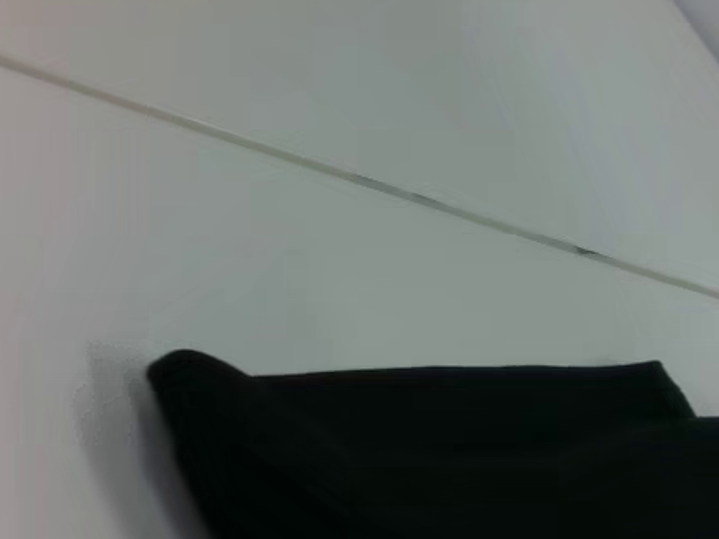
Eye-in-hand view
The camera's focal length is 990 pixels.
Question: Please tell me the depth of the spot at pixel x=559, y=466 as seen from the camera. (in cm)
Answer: 28.9 centimeters

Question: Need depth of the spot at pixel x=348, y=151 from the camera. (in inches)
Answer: 14.7 inches

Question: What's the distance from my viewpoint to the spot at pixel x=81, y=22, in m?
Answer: 0.315 meters

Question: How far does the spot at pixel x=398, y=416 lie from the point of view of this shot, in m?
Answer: 0.281 meters

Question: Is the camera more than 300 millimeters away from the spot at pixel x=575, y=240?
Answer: yes

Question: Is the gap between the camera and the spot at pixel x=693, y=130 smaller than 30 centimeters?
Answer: no

